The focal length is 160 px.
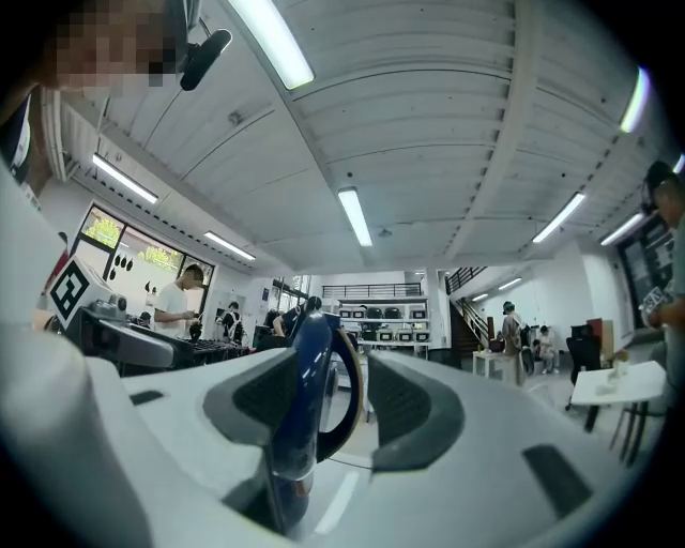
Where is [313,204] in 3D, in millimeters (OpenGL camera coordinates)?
(-300, 956, -2201)

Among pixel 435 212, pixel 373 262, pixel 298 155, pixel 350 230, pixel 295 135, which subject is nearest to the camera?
pixel 295 135

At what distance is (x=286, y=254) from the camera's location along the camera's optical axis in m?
3.777

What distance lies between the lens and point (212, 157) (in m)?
1.389

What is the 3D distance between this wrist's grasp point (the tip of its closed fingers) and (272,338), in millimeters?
1196

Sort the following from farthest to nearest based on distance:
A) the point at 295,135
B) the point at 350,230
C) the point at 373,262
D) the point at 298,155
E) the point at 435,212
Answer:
the point at 373,262 > the point at 350,230 > the point at 435,212 > the point at 298,155 > the point at 295,135

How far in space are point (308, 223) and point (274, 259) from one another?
171.8 centimetres

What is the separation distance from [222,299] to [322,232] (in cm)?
347.0

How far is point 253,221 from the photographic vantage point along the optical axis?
2.601 metres

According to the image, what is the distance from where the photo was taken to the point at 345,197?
1.585 meters

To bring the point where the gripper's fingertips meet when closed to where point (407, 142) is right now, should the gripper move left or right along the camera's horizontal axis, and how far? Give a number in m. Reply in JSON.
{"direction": "right", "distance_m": 0.718}

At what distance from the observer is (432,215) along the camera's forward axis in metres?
2.182

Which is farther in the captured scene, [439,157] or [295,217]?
[295,217]

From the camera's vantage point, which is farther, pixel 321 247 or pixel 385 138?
pixel 321 247

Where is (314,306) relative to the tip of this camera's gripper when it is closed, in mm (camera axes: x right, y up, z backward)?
(-228, -354, -1755)

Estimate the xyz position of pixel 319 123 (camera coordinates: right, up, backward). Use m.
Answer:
(-0.132, 1.345, -1.159)

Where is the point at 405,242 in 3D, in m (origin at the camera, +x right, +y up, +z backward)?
(1.380, 0.575, -2.972)

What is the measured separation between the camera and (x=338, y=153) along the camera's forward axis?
1.454m

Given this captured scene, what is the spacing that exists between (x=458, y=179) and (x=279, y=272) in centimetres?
435.2

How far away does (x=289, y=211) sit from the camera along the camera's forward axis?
2.358 meters

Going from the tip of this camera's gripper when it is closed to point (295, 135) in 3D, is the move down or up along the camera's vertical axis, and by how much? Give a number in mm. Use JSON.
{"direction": "up", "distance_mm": 1185}

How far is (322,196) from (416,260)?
8.598 ft

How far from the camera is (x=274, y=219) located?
100.66 inches

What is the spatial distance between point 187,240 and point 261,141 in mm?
3433

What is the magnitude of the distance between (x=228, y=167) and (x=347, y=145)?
56.08 inches

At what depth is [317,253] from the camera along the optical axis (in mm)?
3634

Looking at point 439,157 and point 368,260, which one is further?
point 368,260
